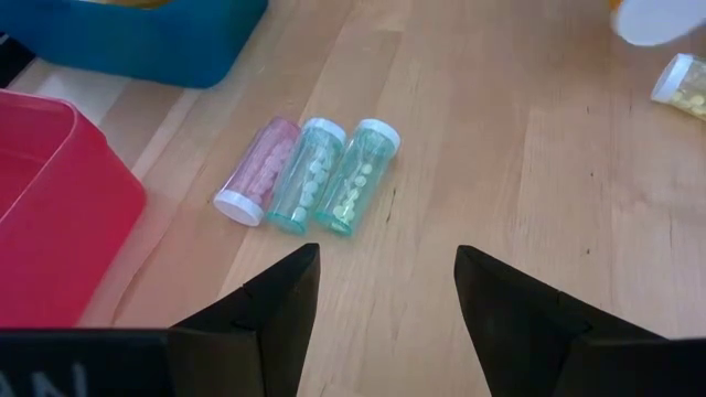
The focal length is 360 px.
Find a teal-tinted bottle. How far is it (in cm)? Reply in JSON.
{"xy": [373, 145], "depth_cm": 19.9}
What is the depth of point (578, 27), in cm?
25.8
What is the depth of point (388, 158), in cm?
20.1
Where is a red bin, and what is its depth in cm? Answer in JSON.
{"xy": [72, 193], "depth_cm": 16.5}
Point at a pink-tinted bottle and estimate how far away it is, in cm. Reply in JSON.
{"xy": [244, 197], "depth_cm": 18.7}
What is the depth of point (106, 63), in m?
0.263
